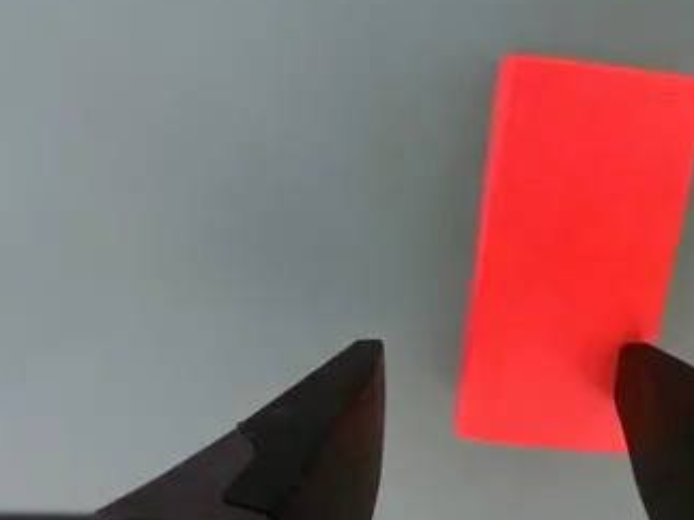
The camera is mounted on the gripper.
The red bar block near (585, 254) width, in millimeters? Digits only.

32

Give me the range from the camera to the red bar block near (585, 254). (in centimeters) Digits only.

11.2

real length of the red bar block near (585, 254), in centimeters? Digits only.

6.4

